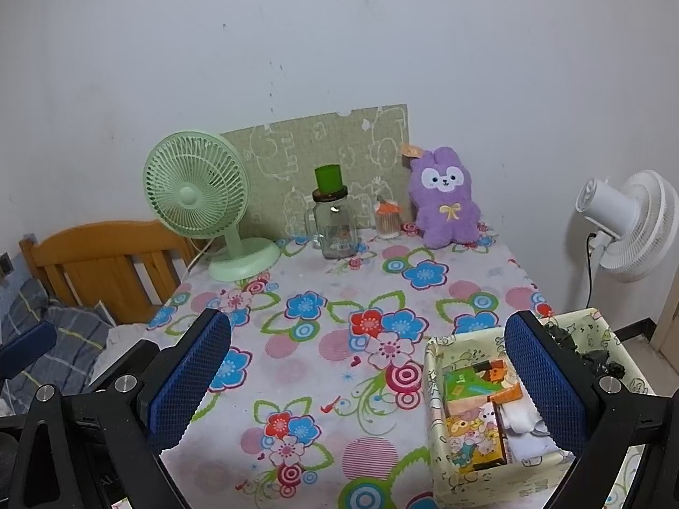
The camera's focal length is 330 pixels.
Prompt: Suppose the robot is aiming for the green lid but is positioned above the purple plush rabbit by mistake. To fix this, should it move left or right?
a) left
b) right
Response: a) left

Prompt: If the green lid were shoved straight away from the green desk fan seen at [197, 188], which way would it slide in the camera's view, left or right?
a) right
b) left
Response: a) right

Prompt: A hand sweeping in sideways from the left side of the frame would come level with which one first, the purple plush rabbit or the white fan seen at [637, 217]?
a) the white fan
b) the purple plush rabbit
Response: b) the purple plush rabbit

Prompt: Scanning the image right to left, which of the green desk fan seen at [197, 188] or the white fan seen at [637, 217] would the arm reach last?
a) the white fan
b) the green desk fan
Response: b) the green desk fan

